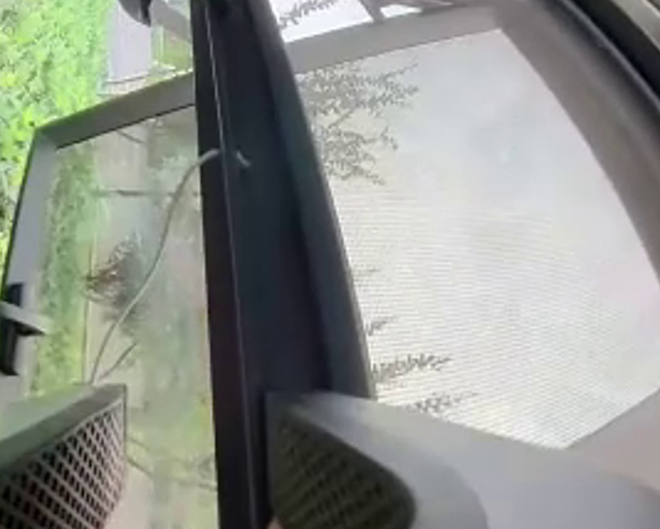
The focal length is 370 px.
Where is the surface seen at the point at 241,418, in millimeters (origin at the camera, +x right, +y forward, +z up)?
(-23, 104, -45)

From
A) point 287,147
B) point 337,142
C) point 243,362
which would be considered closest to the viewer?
point 243,362

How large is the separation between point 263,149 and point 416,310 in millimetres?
287

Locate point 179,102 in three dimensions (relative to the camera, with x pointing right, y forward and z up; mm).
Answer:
(-207, 476, 234)

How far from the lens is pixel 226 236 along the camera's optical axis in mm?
116

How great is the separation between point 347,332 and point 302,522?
5.4cm

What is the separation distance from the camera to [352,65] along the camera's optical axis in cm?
48.7

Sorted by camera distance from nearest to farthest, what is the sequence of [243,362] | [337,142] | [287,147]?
[243,362]
[287,147]
[337,142]

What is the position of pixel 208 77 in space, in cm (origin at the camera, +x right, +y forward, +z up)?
(-4.5, 13.2, 7.5)

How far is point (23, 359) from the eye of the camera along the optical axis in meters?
0.350

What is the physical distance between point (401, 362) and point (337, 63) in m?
0.385

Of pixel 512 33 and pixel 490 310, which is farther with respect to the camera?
pixel 512 33

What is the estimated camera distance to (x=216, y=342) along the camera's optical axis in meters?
0.108

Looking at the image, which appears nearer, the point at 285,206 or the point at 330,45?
the point at 285,206

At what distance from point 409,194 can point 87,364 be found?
1.346ft

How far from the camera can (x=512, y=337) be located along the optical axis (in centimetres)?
37.1

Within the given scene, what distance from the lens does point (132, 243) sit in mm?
416

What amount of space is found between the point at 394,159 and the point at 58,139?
0.510 meters

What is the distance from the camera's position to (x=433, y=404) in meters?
0.351

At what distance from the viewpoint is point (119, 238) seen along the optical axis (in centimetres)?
41.9

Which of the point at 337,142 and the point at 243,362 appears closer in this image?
the point at 243,362

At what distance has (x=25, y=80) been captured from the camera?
0.534 m

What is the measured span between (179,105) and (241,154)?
43.8 centimetres
